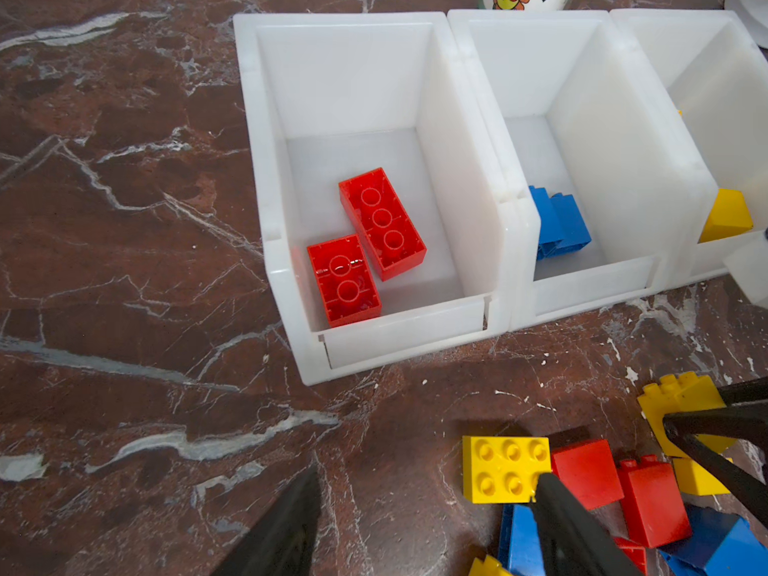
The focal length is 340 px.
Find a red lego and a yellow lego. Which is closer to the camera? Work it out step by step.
Red lego: pixel (396, 248), depth ≈ 22.7 cm
Yellow lego: pixel (503, 463), depth ≈ 19.2 cm
Depths: 19.2 < 22.7
Closer: yellow lego
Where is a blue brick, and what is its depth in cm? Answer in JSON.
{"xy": [520, 554], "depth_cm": 18.4}
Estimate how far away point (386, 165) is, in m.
0.258
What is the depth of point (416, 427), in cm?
20.9
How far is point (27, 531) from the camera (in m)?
0.164
